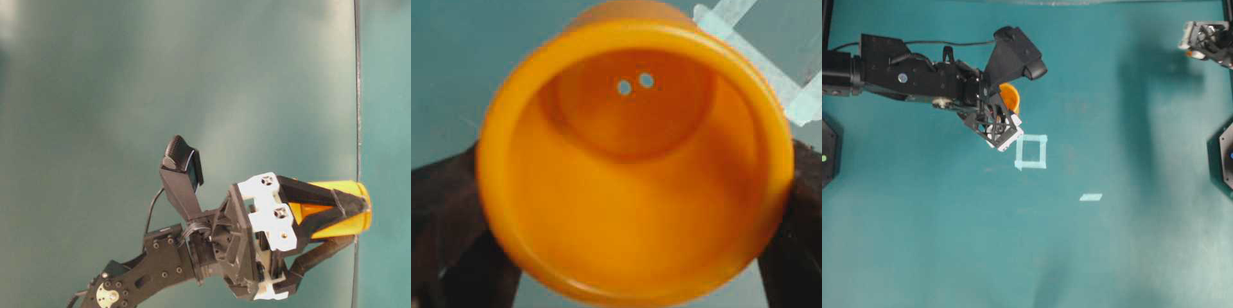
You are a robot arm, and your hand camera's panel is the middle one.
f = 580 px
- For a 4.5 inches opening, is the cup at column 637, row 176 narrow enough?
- yes
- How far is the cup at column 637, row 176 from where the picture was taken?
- 6.2 inches
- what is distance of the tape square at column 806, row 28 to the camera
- 9.8 inches
